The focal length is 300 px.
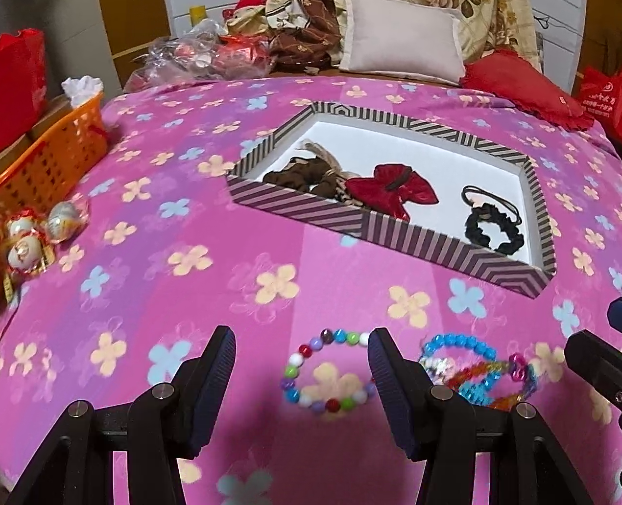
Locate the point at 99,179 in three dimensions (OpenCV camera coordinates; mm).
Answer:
(-337, -120, 387)

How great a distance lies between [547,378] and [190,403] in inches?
9.84

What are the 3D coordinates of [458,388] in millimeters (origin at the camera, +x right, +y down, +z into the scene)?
(97, 88, 166)

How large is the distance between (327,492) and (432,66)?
0.999 metres

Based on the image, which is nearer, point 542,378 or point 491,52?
point 542,378

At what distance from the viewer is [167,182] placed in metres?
0.341

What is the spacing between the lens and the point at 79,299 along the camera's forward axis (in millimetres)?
235

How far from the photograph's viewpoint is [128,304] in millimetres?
233

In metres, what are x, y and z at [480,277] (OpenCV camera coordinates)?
(0.149, 0.021, 0.235)

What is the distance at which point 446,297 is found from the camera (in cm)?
22.8

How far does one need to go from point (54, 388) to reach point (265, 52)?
0.956 meters

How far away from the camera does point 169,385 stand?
75mm

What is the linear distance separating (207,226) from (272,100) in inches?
14.07

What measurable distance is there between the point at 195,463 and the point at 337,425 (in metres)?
0.096

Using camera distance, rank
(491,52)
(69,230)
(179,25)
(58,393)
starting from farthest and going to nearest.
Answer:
(179,25), (491,52), (69,230), (58,393)

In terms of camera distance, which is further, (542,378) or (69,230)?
(69,230)

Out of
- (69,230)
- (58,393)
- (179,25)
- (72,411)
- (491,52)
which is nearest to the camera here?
(72,411)

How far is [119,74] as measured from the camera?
1.009 meters

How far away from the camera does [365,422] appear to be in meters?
0.168

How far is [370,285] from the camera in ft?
0.789

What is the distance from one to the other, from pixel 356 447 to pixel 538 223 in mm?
280

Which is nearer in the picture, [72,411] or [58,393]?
[72,411]

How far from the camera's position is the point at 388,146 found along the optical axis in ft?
1.274
